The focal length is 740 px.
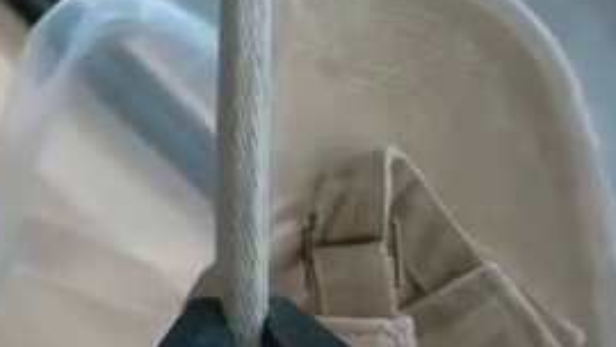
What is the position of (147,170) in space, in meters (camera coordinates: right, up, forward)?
(-0.083, 0.002, 0.374)

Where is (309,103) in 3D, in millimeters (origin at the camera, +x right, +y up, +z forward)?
(0, 15, 160)

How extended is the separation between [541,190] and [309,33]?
0.218 feet

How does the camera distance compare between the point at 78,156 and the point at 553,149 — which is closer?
the point at 553,149

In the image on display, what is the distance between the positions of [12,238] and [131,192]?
0.220 feet

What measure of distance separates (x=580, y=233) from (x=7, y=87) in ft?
0.855

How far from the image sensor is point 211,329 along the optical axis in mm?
90

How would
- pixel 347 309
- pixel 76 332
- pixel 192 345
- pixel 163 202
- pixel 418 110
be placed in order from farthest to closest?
pixel 163 202 > pixel 76 332 > pixel 418 110 > pixel 347 309 > pixel 192 345

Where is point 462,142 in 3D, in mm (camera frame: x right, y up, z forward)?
(34, 7, 177)

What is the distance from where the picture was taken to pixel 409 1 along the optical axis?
171 mm

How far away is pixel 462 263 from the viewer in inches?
6.43

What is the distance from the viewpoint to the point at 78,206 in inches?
13.54

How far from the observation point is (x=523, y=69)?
0.594 ft

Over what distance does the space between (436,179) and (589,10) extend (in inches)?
107.58

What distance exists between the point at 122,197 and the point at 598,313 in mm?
243

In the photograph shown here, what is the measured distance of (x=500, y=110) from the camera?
0.594 ft

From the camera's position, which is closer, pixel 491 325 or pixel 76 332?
pixel 491 325

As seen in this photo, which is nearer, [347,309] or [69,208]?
[347,309]

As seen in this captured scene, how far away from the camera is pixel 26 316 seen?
1.031ft

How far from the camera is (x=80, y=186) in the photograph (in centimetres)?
34.7

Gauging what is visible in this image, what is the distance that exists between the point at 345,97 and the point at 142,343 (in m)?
0.228

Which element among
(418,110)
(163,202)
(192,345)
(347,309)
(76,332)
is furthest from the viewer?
(163,202)

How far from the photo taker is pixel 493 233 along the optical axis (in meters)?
0.176
